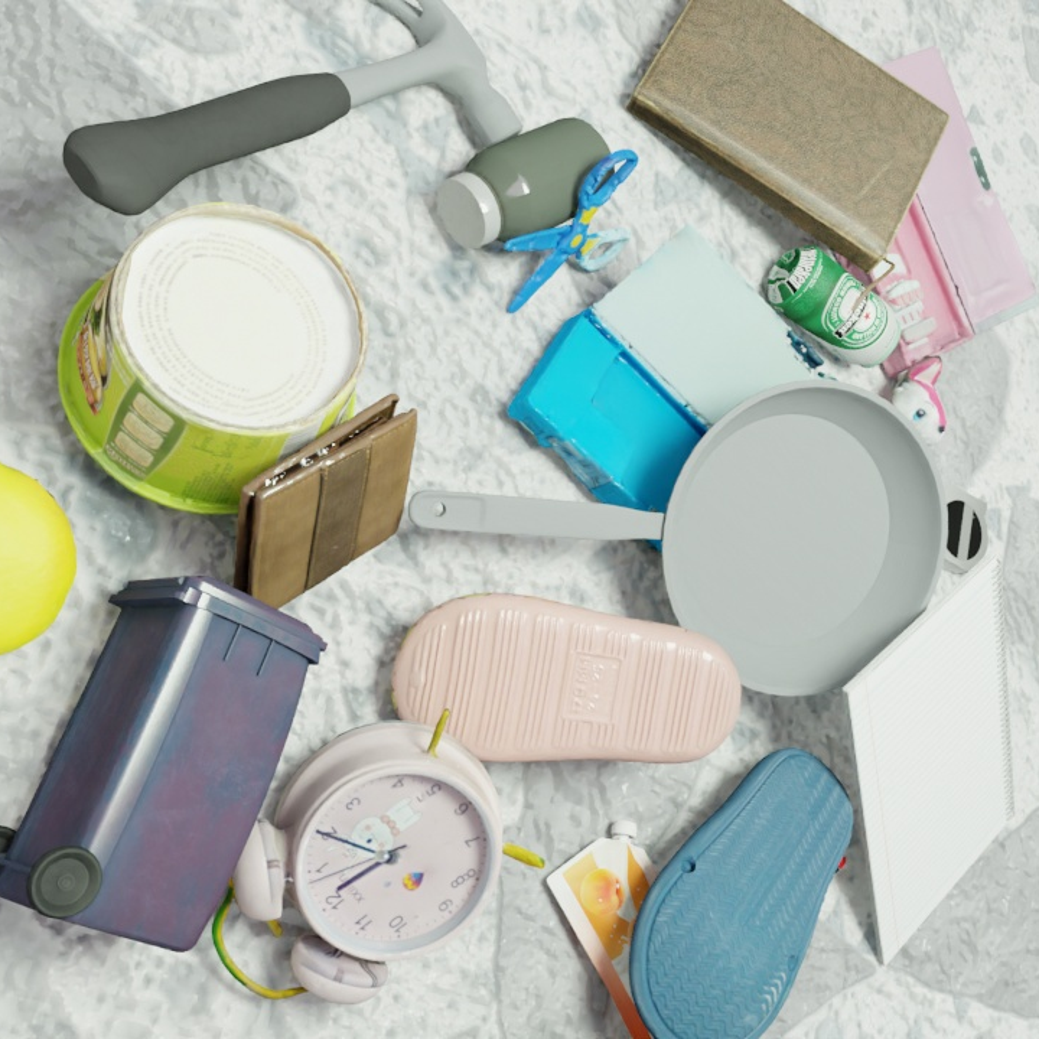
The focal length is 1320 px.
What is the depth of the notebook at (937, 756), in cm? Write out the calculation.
Edges: (997, 554), (883, 961)
Actual size across the line of sight ≈ 29.3 cm
Size in the image = √((997 - 883)² + (961 - 554)²) = 423 px
Distance = focal length × actual size / size in the image = 1320 × 29.3 / 423 = 91.4 cm
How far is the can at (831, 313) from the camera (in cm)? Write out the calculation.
Edges: (777, 259), (886, 359)
Actual size across the line of sight ≈ 10.8 cm
Size in the image = √((886 - 777)² + (359 - 259)²) = 148 px
Distance = focal length × actual size / size in the image = 1320 × 10.8 / 148 = 96.3 cm
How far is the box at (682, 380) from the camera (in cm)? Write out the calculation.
Edges: (556, 456), (755, 290)
Actual size across the line of sight ≈ 17.1 cm
Size in the image = √((755 - 556)² + (456 - 290)²) = 259 px
Distance = focal length × actual size / size in the image = 1320 × 17.1 / 259 = 87.2 cm
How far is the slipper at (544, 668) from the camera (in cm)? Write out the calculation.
Edges: (390, 677), (739, 677)
Actual size across the line of sight ≈ 20.1 cm
Size in the image = 739 - 390 = 349 px
Distance = focal length × actual size / size in the image = 1320 × 20.1 / 349 = 76.0 cm
